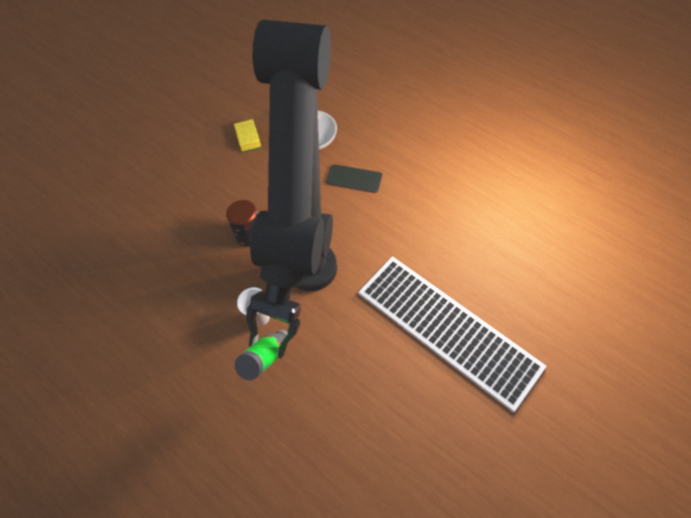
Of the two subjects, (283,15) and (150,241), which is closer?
(150,241)

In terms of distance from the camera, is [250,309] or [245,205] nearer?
[250,309]

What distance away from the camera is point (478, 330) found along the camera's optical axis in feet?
3.86

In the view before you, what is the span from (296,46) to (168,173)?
79.6cm

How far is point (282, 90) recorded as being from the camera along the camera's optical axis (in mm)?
812

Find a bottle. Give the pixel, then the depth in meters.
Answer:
[259,356], 0.888 meters

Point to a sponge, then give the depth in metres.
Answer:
[247, 135], 1.471 metres

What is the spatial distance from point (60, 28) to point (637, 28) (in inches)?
77.63

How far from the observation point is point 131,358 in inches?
46.61

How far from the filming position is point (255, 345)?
91.5 centimetres

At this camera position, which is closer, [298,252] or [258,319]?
[298,252]

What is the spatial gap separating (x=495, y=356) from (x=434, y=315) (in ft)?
0.53

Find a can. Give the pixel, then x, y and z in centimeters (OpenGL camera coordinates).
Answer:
[242, 220], at (-24.8, 9.2, -123.3)

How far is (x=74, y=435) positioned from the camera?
1102 millimetres

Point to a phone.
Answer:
[354, 178]

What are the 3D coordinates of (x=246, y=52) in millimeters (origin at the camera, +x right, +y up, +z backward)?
(-329, 687, -1705)

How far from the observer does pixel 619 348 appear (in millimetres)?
1159

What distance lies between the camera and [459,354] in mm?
1149

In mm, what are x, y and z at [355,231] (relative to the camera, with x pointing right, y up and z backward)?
(26, 71, -1338)

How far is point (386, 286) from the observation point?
1.24 m

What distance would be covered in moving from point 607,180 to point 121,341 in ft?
4.33
